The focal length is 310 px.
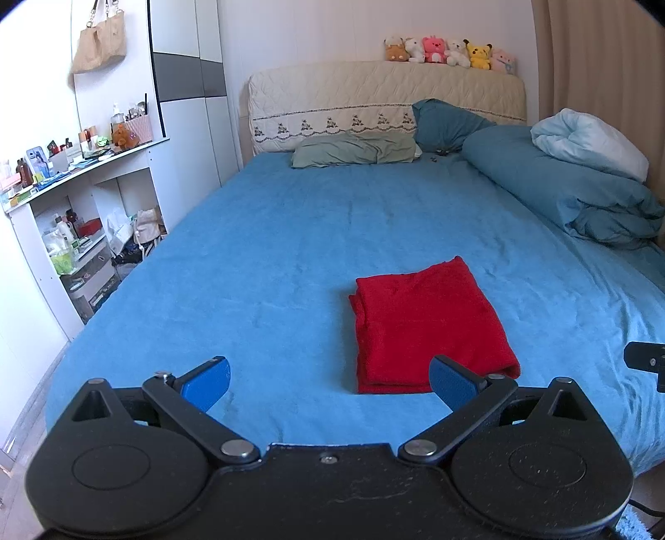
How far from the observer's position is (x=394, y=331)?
0.398 meters

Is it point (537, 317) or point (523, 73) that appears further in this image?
point (523, 73)

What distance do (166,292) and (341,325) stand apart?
1.135 feet

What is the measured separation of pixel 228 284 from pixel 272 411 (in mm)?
296

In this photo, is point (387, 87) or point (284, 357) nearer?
point (284, 357)

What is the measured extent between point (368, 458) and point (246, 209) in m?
0.921

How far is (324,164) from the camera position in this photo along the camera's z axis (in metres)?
1.317

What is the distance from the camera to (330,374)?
1.197 feet

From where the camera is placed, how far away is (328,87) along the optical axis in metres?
1.471

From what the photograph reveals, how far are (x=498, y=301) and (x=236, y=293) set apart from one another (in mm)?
450

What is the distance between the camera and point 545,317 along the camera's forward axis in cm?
40.6

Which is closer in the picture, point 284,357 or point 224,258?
point 284,357

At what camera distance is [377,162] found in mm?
1314

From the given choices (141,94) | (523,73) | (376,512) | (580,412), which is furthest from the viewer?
(523,73)

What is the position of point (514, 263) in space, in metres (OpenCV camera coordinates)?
(0.366, -0.046, 0.544)

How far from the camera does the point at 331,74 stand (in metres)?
1.437

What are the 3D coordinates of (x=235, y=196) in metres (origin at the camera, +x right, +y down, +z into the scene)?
(-0.356, -0.320, 1.025)

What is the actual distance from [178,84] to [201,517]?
4.483ft

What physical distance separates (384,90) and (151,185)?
134.5cm

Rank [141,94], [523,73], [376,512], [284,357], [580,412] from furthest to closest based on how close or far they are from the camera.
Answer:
[523,73] → [141,94] → [284,357] → [580,412] → [376,512]

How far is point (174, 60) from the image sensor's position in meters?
0.840

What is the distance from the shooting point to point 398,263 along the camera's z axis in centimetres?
56.8

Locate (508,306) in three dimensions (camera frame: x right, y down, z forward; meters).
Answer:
(0.283, 0.034, 0.437)
